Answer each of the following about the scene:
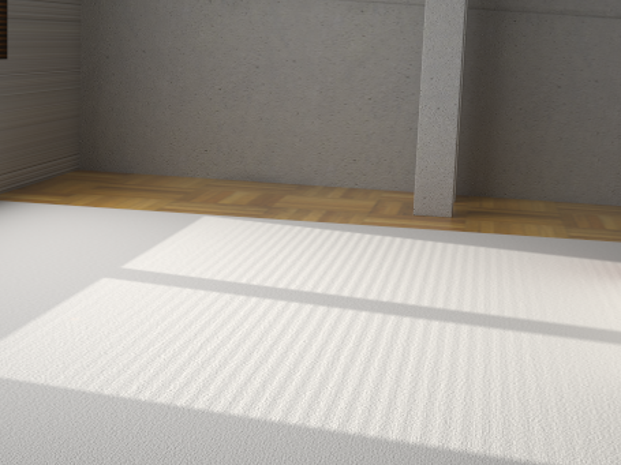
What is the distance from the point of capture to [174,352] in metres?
3.41

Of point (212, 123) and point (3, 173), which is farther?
point (212, 123)

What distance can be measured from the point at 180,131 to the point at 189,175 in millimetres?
261

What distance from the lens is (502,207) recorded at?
663 cm

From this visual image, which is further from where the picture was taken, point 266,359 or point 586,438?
point 266,359

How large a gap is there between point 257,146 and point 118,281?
302 cm

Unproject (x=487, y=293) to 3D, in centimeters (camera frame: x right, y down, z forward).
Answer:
(64, 22, 434)

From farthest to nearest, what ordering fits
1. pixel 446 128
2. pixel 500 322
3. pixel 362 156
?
1. pixel 362 156
2. pixel 446 128
3. pixel 500 322

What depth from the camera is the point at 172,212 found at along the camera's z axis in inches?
234

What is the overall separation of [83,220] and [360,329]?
2.20m

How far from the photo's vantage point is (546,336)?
3739mm

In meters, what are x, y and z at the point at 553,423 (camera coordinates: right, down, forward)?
(0.59, 0.46, 2.87)

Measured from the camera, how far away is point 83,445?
8.69 ft

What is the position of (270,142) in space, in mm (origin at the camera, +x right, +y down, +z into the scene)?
(-226, -531, 7211)

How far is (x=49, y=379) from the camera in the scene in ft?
10.2

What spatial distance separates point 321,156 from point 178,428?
4.52 metres

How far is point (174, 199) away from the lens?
20.8ft

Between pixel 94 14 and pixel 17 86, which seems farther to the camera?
pixel 94 14

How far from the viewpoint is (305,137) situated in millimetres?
7177

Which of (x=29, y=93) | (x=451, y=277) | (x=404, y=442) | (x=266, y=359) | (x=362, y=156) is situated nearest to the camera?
(x=404, y=442)

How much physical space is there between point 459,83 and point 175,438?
3.71 m

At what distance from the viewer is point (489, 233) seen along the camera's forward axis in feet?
18.7

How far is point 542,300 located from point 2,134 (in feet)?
10.3
